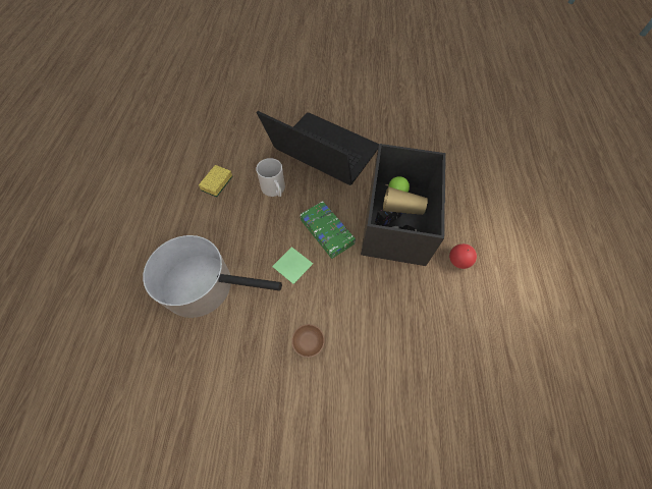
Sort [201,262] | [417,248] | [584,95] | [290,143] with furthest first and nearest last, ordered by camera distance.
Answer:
1. [584,95]
2. [290,143]
3. [201,262]
4. [417,248]

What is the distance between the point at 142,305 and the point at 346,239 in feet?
2.011

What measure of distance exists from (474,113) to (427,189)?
0.460 metres

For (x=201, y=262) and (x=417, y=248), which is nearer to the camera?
(x=417, y=248)

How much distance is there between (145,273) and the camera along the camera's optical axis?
857mm

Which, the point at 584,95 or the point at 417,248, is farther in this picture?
the point at 584,95

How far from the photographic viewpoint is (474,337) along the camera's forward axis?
90.1cm

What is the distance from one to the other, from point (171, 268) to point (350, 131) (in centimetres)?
78.9

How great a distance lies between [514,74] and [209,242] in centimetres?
146.4

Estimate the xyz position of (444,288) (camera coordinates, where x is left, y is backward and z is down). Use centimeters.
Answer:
(-34.7, -96.7, 13.0)

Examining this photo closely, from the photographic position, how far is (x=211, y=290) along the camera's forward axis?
842 millimetres

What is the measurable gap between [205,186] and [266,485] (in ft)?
2.796

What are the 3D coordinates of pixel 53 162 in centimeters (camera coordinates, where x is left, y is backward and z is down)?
(96.7, -117.4, -29.1)

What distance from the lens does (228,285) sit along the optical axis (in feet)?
3.092

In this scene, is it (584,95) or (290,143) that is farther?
(584,95)

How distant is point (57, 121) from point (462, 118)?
1569 millimetres

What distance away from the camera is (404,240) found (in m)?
0.897

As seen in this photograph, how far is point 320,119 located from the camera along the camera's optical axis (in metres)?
1.279

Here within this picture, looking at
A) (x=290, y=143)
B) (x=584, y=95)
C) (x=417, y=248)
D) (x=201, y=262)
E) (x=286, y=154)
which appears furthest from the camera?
(x=584, y=95)

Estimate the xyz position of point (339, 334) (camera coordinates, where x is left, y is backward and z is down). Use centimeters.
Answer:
(-3.7, -90.0, 24.5)

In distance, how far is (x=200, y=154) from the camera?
3.943 ft

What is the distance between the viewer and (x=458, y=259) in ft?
3.123

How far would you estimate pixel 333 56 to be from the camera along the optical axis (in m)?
1.490
